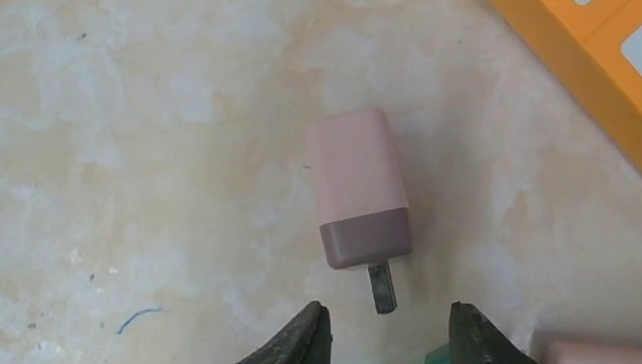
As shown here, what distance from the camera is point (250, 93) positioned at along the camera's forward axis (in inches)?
8.85

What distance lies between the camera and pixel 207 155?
0.225 m

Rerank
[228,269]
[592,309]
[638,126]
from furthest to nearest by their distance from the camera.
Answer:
[228,269]
[592,309]
[638,126]

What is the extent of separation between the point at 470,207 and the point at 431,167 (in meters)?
0.020

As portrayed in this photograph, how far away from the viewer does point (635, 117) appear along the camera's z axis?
169 millimetres

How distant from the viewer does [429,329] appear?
0.201 meters

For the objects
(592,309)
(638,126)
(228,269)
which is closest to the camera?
(638,126)

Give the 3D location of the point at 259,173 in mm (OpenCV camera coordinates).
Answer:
(-21, -3, 220)

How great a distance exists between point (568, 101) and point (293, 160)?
10.3 cm

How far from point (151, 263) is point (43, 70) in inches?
3.35

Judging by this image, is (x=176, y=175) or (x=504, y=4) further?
(x=176, y=175)

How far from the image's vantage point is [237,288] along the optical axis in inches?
8.51

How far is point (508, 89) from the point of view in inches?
8.16

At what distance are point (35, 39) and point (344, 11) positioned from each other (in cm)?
11.9

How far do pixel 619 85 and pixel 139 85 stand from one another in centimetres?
17.0

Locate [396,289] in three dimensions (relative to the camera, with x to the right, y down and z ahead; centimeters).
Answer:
(2.8, 3.9, 20.5)

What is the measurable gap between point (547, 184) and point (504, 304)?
46 millimetres

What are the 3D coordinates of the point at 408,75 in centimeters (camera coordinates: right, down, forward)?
(3.3, -3.9, 21.5)

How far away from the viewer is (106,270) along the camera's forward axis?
0.741 feet

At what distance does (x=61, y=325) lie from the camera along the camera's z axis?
226mm

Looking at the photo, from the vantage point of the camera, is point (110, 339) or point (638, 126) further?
point (110, 339)

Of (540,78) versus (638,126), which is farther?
(540,78)

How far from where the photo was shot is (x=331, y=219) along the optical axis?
17.2cm
